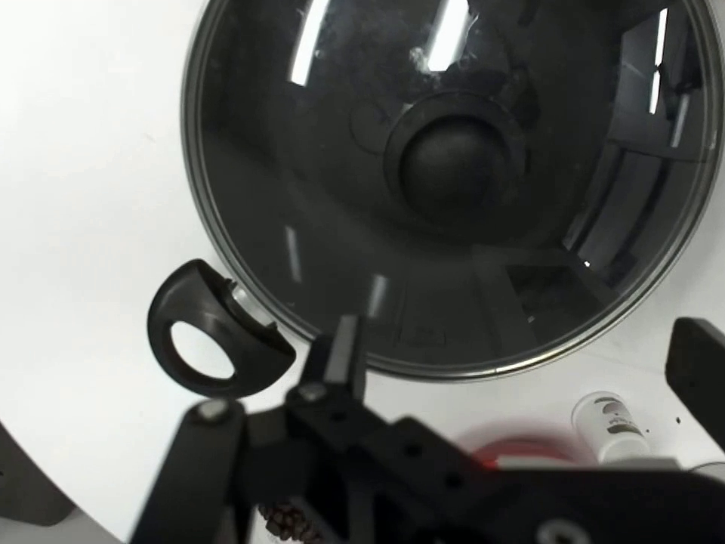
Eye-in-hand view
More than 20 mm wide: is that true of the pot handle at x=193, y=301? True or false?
true

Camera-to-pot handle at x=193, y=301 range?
about 293 mm

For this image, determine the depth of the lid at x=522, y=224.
about 358 mm

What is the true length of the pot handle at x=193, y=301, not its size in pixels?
about 79 mm

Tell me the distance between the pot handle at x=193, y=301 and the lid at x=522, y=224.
about 203 mm

